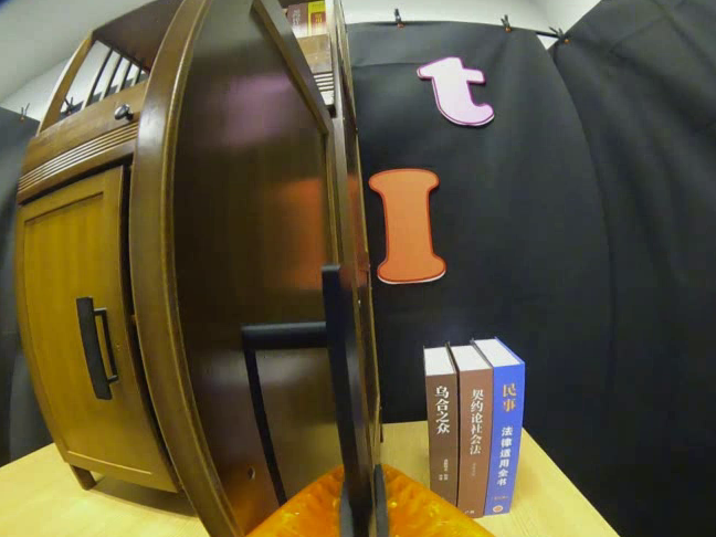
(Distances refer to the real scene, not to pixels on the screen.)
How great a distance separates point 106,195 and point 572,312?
1.026 metres

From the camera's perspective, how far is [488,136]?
0.841m

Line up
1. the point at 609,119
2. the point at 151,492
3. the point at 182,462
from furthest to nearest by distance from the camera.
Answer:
1. the point at 609,119
2. the point at 151,492
3. the point at 182,462

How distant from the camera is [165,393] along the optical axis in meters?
0.096

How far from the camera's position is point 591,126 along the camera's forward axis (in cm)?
79.8

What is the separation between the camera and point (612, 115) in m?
0.732

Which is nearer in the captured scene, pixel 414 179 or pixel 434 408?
pixel 434 408

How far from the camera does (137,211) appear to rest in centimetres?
9.8

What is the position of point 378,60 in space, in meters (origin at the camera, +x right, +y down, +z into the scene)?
(0.060, -0.701, 0.869)

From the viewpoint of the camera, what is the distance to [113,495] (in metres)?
0.411

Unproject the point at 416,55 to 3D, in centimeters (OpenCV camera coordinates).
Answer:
(17.1, -73.1, 86.7)

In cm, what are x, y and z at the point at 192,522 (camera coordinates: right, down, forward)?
(-27.1, 45.2, 37.7)

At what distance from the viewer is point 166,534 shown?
1.084 ft

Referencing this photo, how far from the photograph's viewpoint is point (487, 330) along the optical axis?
2.687 ft

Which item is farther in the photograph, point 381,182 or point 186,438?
point 381,182

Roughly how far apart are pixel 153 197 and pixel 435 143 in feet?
2.852

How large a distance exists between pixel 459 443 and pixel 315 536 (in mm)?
367

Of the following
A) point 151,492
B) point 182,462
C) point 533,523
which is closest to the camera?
point 182,462

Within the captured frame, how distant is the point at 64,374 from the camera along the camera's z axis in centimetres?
38.4

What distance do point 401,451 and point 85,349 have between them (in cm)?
62.8

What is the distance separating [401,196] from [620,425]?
99.2cm

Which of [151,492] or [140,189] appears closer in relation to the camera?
[140,189]

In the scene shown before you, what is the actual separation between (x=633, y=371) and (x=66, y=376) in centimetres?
129.6
